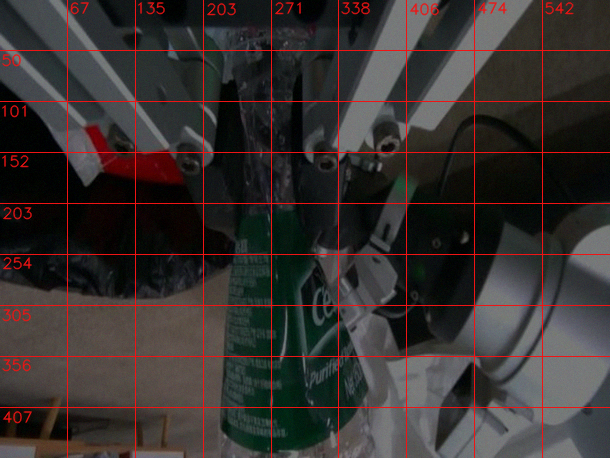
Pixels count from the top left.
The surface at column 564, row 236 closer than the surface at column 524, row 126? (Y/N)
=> Y
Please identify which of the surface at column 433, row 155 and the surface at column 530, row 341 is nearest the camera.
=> the surface at column 530, row 341
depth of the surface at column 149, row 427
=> 204.4 centimeters
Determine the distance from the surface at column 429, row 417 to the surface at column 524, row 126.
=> 61.7 centimeters
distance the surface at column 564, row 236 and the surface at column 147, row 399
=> 190.3 centimeters
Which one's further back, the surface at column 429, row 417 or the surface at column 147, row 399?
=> the surface at column 147, row 399
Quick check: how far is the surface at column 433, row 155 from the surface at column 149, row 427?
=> 218.2 centimeters
